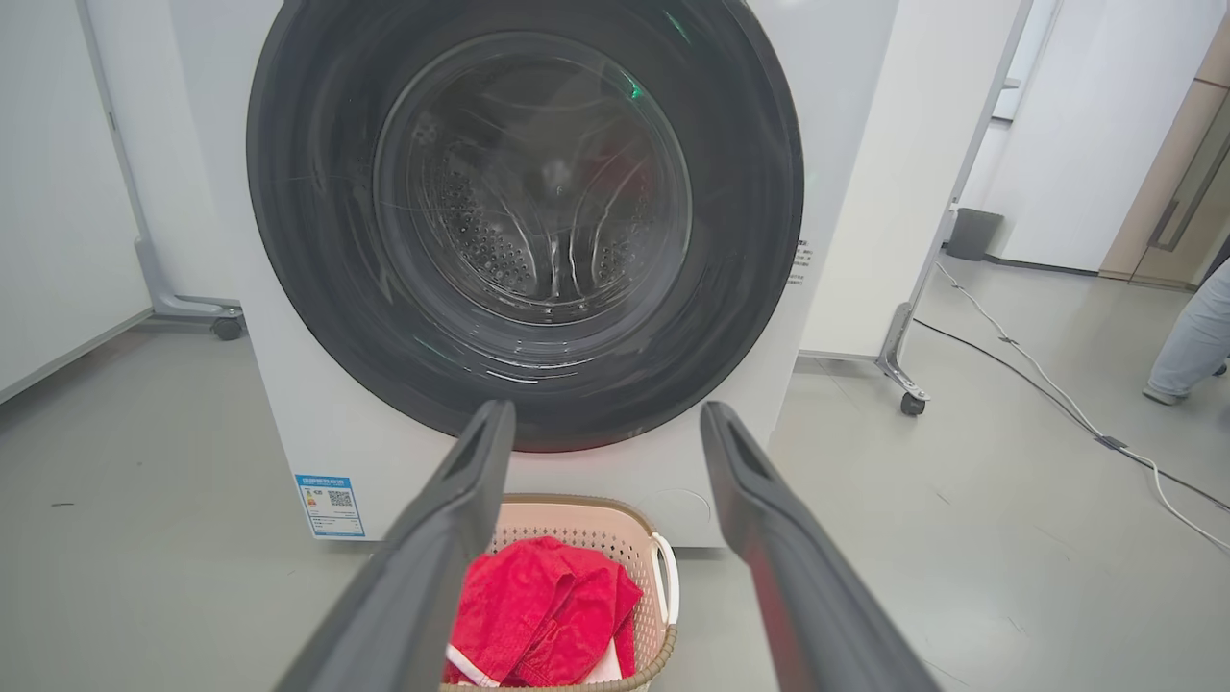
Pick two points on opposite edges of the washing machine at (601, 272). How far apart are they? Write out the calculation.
Actual span ≈ 55.9 cm
Opposite edges: (235, 272), (817, 272)
Apparent span = 817 − 235 = 582 px
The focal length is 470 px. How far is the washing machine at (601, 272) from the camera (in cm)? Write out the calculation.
Distance = focal length × actual span ÷ apparent span = 470 × 55.9 ÷ 582 = 45.1 cm
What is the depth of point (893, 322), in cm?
116.6
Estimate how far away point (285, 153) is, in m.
0.374
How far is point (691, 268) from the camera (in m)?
0.448
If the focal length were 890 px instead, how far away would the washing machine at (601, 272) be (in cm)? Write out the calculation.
Distance = focal length × actual span ÷ apparent span = 890 × 55.9 ÷ 582 = 85.5 cm
